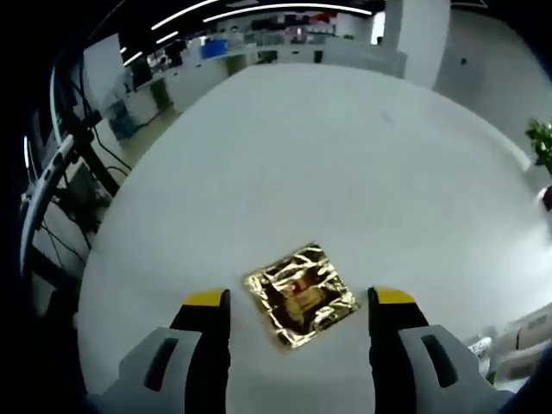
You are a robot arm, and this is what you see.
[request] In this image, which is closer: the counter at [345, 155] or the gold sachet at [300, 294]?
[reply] gold sachet
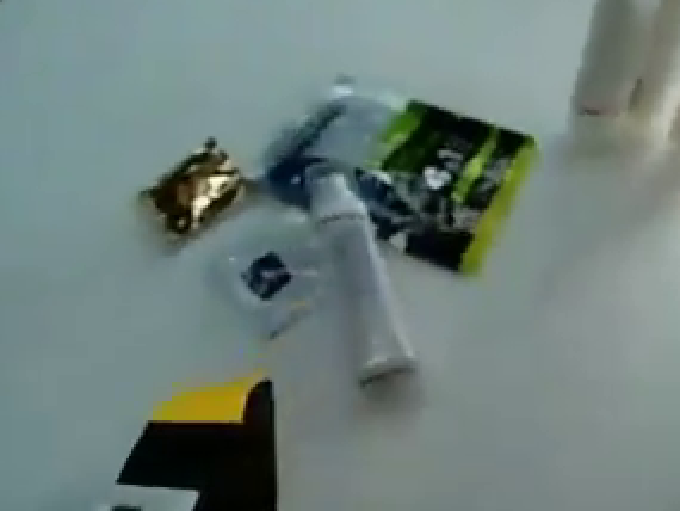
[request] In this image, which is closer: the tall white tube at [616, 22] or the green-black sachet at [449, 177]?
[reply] tall white tube
